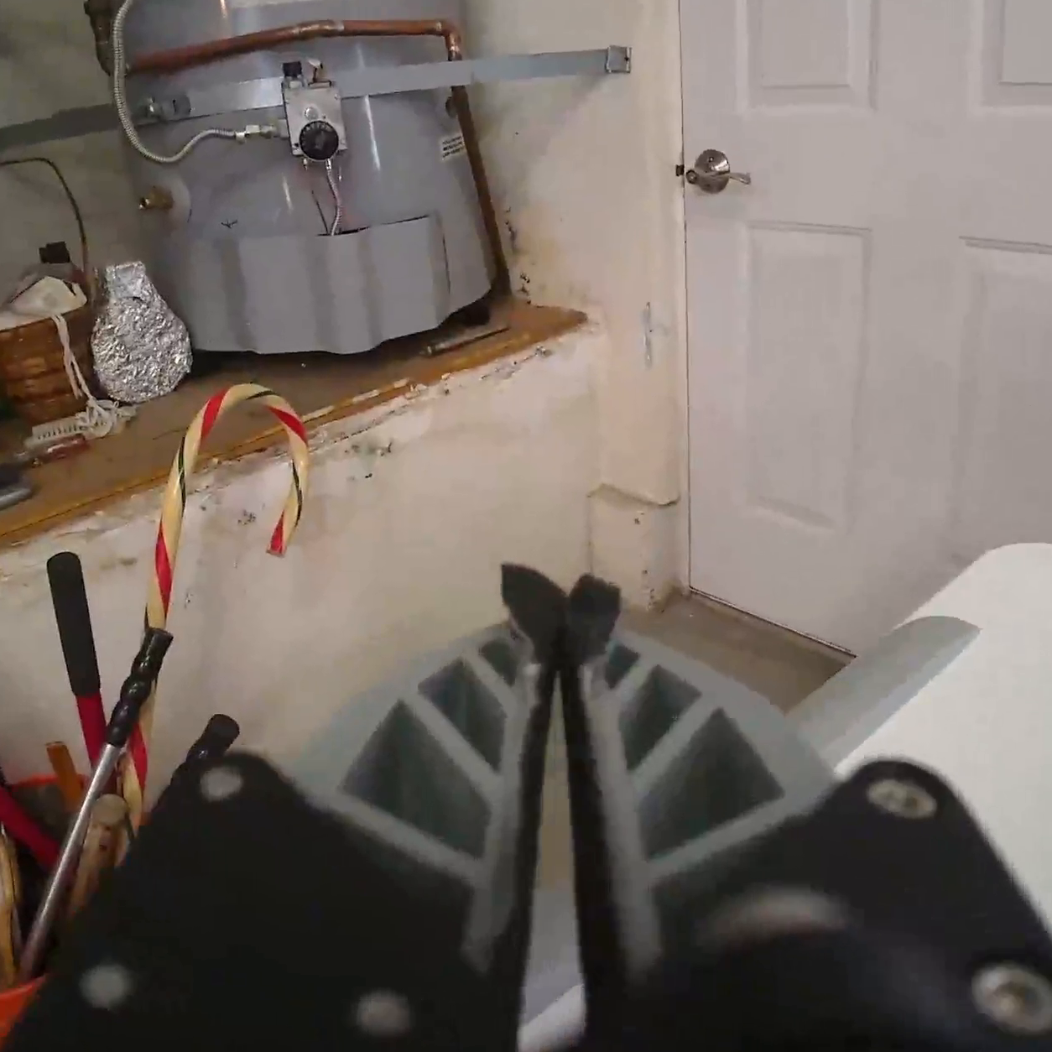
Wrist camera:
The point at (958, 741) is 0 millimetres above the table.
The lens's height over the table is 251 millimetres.
